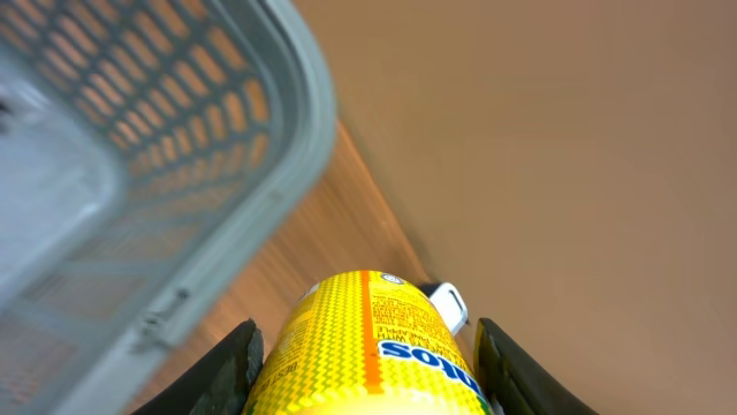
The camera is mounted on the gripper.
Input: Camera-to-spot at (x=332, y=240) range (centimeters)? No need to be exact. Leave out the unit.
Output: 59
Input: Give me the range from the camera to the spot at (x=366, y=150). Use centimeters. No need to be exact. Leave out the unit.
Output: 68
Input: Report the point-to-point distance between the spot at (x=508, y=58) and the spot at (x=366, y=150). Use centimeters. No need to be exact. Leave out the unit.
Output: 29
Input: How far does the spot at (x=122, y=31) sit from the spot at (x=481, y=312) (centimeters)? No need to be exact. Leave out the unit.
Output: 75
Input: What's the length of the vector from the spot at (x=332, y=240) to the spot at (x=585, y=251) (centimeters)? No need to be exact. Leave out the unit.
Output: 40
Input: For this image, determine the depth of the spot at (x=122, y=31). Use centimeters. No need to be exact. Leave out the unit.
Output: 25
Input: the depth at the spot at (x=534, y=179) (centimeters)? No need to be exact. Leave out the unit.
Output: 56
